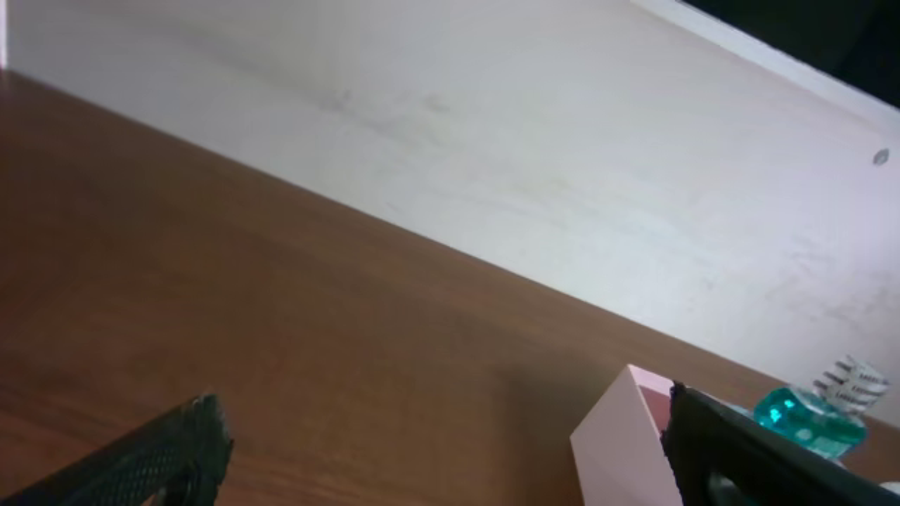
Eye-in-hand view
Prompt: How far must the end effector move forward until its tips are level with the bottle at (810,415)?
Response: That'd be 0.177 metres.

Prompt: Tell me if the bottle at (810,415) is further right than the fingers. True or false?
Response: true

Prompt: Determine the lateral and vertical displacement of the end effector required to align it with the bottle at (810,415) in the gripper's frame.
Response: You'd move 0.265 metres right and 0.181 metres down.

